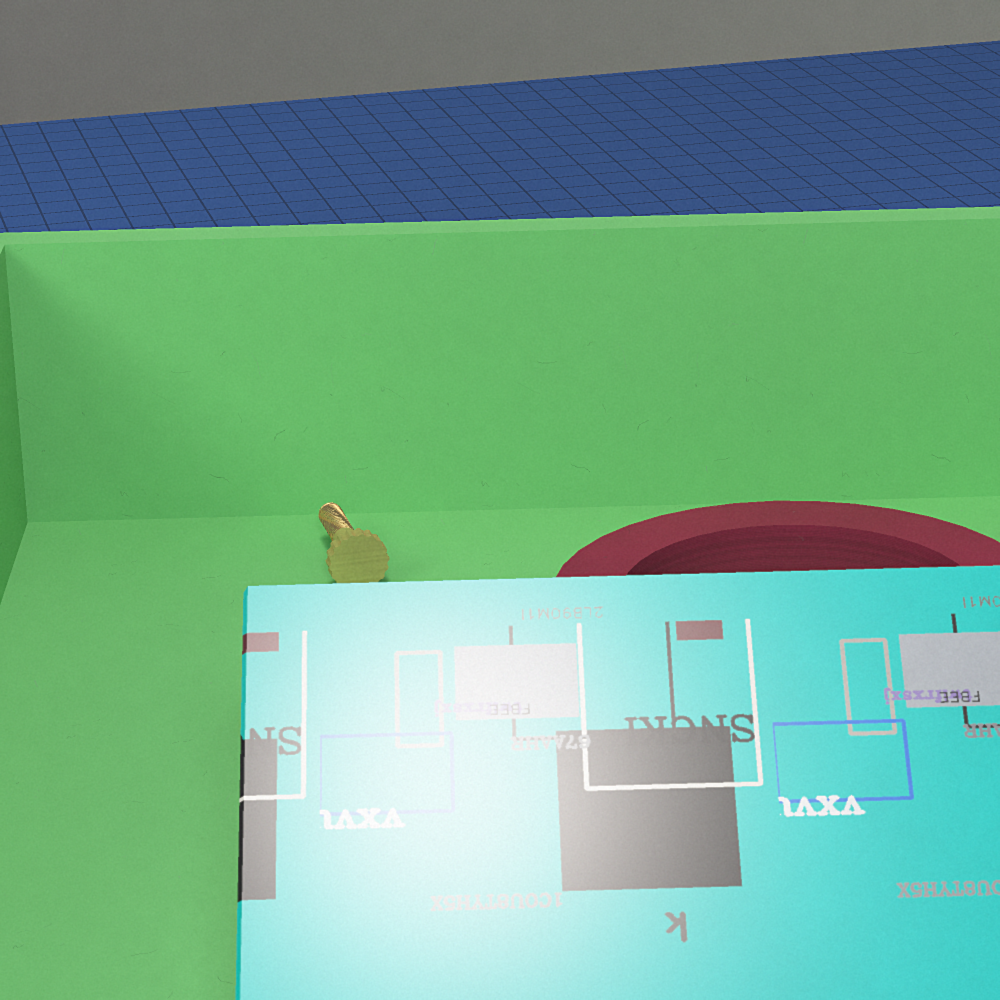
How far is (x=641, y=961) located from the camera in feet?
1.575

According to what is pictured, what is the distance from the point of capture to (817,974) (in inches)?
18.85

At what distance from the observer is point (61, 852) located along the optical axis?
2.017 ft

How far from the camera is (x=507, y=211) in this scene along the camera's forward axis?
1040 millimetres

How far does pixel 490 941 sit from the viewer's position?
482 mm

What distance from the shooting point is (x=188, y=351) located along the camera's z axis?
76.4 cm

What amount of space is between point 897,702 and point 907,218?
0.901ft

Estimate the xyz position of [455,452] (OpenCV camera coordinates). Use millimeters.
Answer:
(-11, -12, 775)

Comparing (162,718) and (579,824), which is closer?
(579,824)

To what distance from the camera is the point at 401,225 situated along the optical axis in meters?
0.761

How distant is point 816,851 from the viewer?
49.0 cm

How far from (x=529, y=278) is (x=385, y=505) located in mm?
69

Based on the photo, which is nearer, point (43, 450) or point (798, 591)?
point (798, 591)

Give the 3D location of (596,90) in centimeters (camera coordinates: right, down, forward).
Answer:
(3.7, -15.6, 119.2)

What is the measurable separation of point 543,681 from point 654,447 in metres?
0.274

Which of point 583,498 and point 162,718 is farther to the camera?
point 583,498

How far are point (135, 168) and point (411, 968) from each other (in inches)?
25.97
